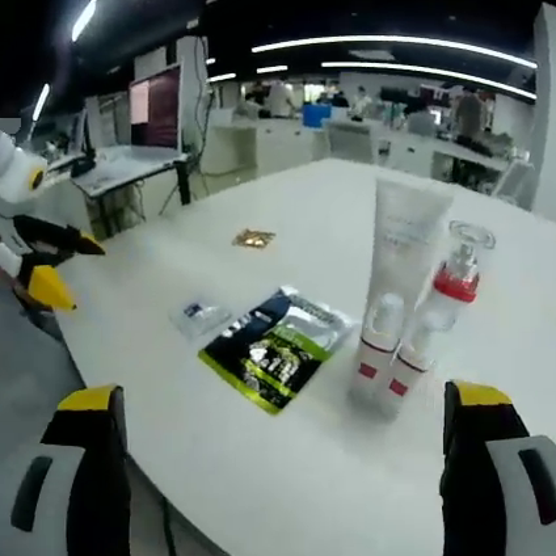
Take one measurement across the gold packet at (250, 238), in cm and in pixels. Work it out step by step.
True span ≈ 7.1 cm
Edge pixels: (235, 236), (271, 241)
Span in the image = √((271 - 235)² + (241 - 236)²) = 36 px
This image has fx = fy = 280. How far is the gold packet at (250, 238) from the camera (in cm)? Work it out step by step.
Distance from the camera = focal length × true span / span in the image = 280 × 7.1 / 36 = 55.2 cm
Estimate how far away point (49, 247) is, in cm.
23.4
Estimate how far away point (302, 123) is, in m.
2.84
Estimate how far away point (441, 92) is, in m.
3.55
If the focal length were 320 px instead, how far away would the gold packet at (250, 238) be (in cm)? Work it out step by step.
Distance from the camera = focal length × true span / span in the image = 320 × 7.1 / 36 = 63.1 cm
